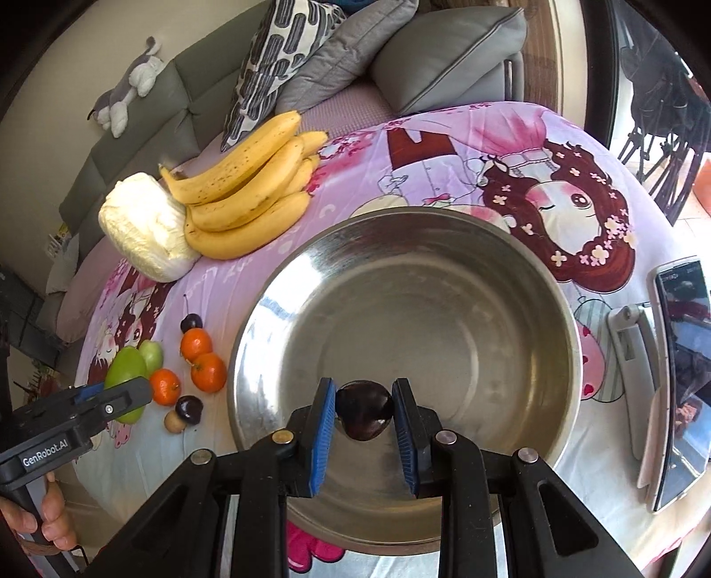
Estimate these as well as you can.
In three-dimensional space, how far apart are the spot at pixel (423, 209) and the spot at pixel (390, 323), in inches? 3.5 in
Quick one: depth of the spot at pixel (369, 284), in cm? 21.8 cm
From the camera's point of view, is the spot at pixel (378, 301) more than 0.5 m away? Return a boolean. false
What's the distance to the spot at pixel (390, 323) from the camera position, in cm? 19.9 cm
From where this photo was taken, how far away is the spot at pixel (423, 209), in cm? 19.2 cm
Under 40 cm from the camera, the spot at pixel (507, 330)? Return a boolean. true
